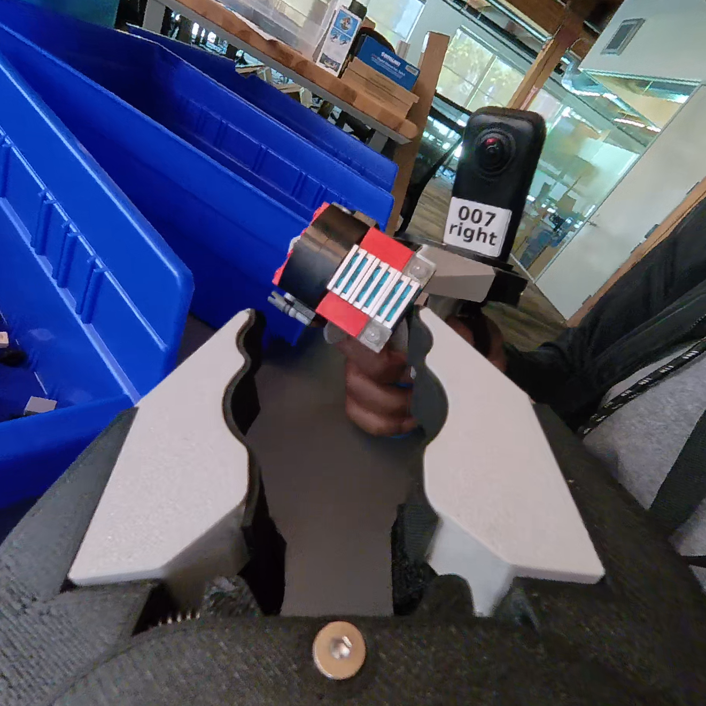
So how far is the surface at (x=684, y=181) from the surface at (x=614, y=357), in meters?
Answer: around 4.872 m
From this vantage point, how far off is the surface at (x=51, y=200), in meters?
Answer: around 0.175 m
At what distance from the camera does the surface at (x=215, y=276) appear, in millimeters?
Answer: around 267 mm
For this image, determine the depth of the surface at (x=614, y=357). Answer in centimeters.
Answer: around 27.7 cm
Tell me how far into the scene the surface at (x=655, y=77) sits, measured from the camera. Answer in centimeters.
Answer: around 446.0 cm
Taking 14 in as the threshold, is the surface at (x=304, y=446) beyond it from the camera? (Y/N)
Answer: N
